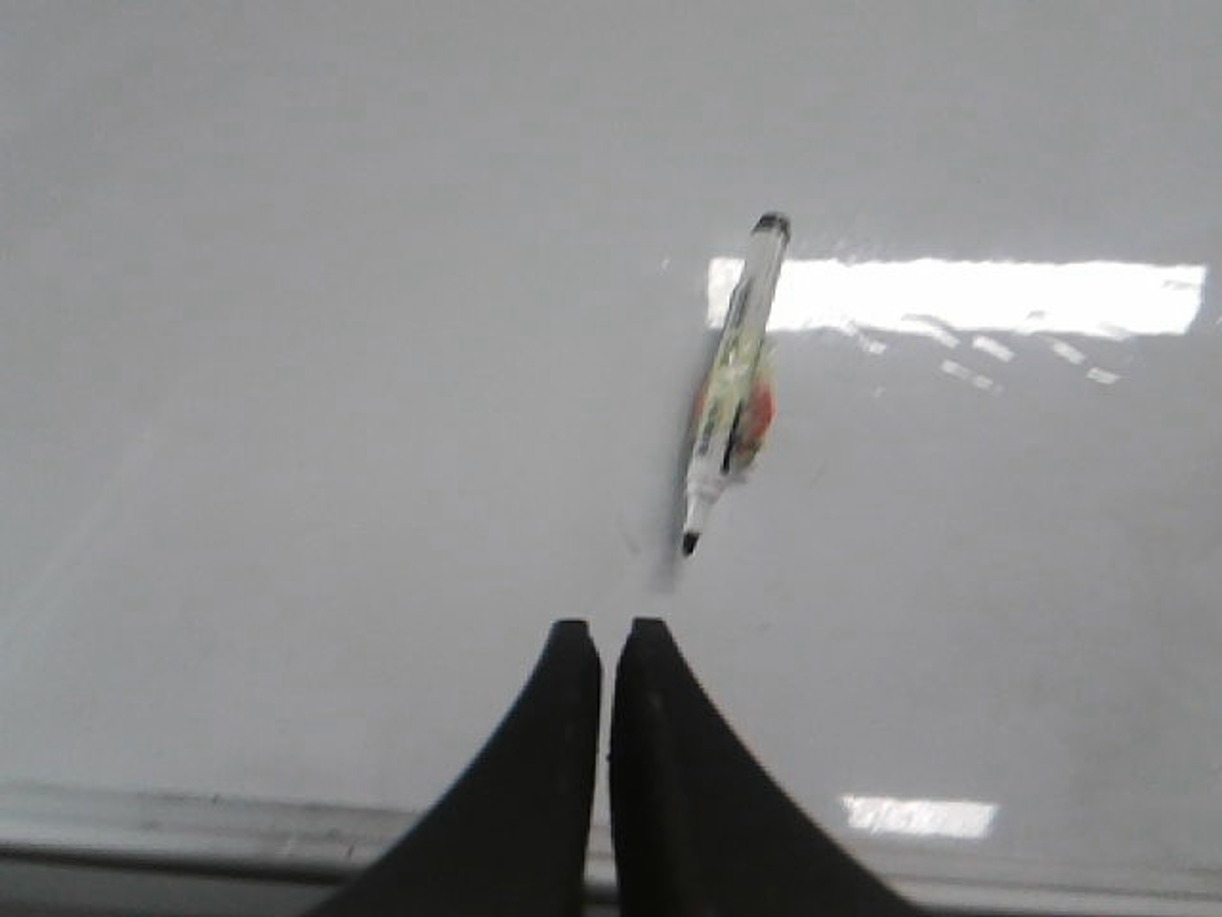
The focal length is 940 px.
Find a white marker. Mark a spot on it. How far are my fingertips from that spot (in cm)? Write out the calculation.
Where the fingertips would meet: pixel (608, 688), depth ≈ 11.6 cm
White marker: pixel (739, 352), depth ≈ 36.3 cm
Forward = object depth - fingertip depth = 36.3 - 11.6 = 24.7 cm
Right of the fingertips ≈ 5.0 cm
Down from the fingertips ≈ -5.9 cm
Straight-line distance = √(forward² + right² + down²) = √(24.7² + 5.0² + (-5.9)²) = 25.9 cm
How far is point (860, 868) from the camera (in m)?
0.067
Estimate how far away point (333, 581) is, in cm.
34.3
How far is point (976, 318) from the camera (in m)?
0.402
